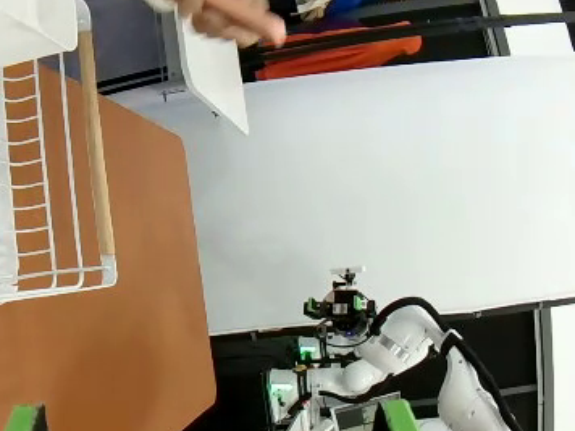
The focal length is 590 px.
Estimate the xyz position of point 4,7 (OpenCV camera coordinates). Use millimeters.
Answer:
(-230, -179, 429)

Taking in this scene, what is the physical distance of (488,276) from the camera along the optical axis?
1888mm

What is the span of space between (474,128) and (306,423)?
1414mm

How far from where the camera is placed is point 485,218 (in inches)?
75.04

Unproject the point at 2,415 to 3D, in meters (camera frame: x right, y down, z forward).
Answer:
(-0.286, 0.203, 0.520)

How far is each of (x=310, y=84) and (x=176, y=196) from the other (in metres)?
0.967

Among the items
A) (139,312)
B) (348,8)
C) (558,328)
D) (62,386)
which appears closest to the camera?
(62,386)

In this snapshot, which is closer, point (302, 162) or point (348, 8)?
point (302, 162)

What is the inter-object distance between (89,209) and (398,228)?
1308 mm

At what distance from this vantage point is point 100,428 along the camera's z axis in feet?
2.359

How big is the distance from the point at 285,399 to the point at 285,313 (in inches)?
16.94

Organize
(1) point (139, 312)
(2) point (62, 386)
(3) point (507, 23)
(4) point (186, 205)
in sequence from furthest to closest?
(3) point (507, 23) → (4) point (186, 205) → (1) point (139, 312) → (2) point (62, 386)

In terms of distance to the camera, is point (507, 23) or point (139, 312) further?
point (507, 23)

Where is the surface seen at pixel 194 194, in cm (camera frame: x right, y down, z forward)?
(-31.7, -7.3, 199.1)

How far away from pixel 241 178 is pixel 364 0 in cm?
221.4

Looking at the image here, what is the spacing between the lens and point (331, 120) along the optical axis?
6.487 ft

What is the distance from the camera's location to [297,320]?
6.278ft

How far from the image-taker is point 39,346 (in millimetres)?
616

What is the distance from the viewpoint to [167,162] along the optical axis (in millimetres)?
1153

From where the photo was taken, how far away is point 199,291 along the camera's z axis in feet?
4.022

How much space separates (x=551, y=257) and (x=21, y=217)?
5.714ft

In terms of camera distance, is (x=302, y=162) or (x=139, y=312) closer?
(x=139, y=312)

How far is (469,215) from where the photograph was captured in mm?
1912
